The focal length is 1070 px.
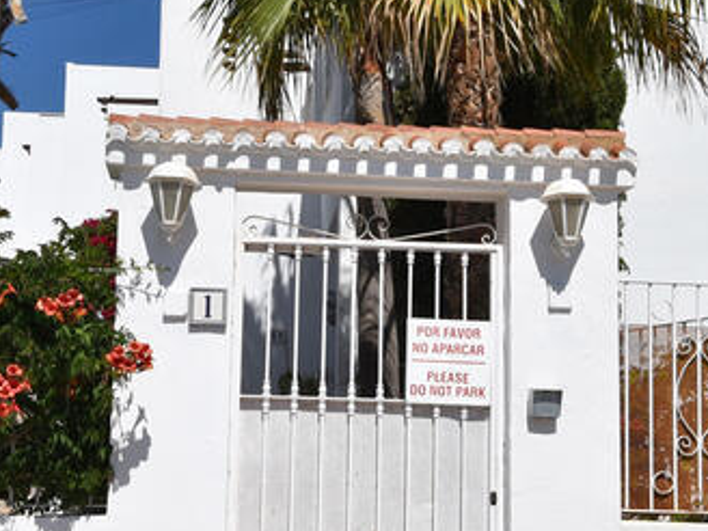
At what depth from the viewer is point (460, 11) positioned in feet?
20.5

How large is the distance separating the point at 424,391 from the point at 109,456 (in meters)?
1.73

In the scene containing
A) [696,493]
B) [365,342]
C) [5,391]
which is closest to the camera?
[5,391]

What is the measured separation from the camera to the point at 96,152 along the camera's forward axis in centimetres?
1747

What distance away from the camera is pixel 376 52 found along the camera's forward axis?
281 inches

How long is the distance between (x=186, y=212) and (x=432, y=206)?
3.85 meters

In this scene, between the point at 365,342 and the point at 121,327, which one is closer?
the point at 121,327

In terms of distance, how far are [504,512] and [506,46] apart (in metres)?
2.91

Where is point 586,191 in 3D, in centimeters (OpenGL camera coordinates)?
(124, 39, -584)

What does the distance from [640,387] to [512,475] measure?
3.82 feet

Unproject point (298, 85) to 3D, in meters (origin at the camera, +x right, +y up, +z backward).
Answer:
(-0.70, 2.25, -13.62)

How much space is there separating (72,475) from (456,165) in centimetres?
265

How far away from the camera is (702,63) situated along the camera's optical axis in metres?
8.01

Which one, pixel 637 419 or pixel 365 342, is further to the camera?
pixel 365 342

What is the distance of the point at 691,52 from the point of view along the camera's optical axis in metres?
8.02

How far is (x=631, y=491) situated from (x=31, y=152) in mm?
13619

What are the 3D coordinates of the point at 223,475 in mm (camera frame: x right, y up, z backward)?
(-692, -1113, -5597)

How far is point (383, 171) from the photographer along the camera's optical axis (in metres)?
5.86

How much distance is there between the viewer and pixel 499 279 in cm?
603

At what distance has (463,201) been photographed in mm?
6724

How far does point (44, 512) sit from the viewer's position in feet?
18.2

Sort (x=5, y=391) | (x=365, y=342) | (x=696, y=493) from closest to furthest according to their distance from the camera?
(x=5, y=391)
(x=696, y=493)
(x=365, y=342)
